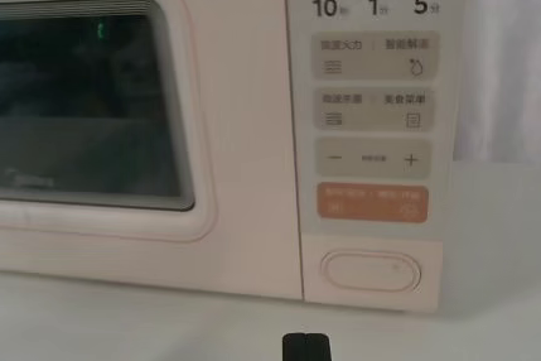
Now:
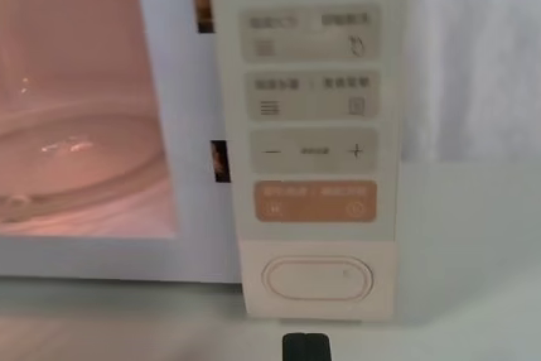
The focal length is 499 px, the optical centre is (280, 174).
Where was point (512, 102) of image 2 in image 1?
out of view
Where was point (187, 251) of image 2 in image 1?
[254, 241]
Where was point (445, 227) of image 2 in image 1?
[493, 229]
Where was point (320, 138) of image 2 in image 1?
[379, 147]
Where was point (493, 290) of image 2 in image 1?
[536, 291]
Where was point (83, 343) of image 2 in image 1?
[161, 316]
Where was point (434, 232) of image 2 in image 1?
[481, 233]
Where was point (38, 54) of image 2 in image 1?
hidden
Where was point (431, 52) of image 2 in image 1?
[488, 55]
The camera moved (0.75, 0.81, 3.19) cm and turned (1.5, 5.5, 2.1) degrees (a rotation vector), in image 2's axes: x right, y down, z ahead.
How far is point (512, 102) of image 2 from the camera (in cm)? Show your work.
Match in image 1: out of view, so can't triangulate
Depth by eye ~ 55.3 cm
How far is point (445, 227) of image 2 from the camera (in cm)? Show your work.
Match in image 1: (493, 229)
Lens distortion: small
With the camera's turn undone = (493, 229) rotated by (-1.5, -5.5, -2.1) degrees = (441, 233)
Disparity in y = 233 - 227 = 6 px, too small to triangulate
Depth by eye ~ 39.1 cm
